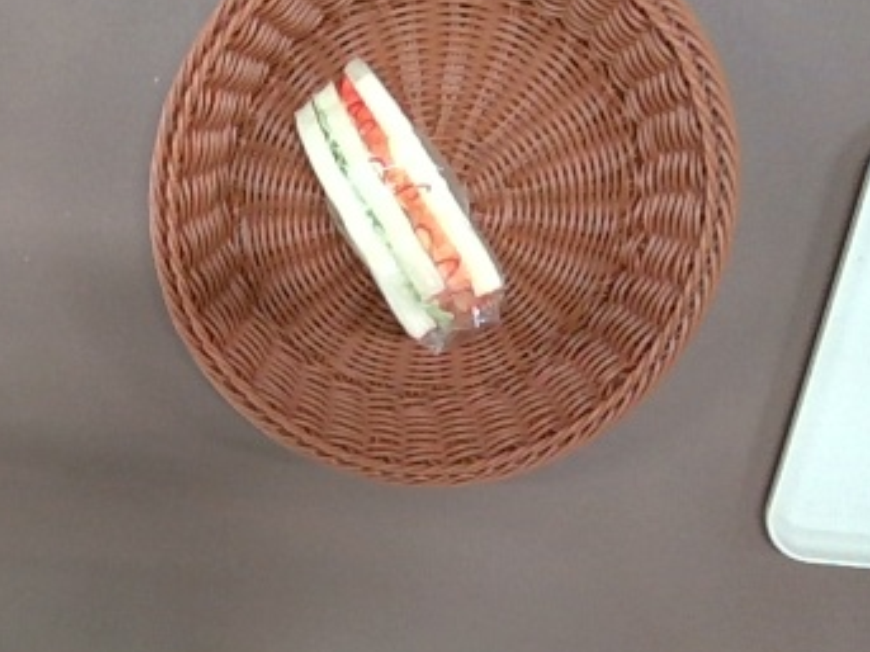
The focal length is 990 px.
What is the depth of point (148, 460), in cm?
61.2
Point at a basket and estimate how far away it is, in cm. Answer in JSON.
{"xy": [599, 320], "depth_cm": 54.7}
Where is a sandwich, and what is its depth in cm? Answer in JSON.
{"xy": [399, 199], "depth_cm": 45.5}
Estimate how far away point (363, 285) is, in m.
0.55
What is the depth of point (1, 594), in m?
0.65
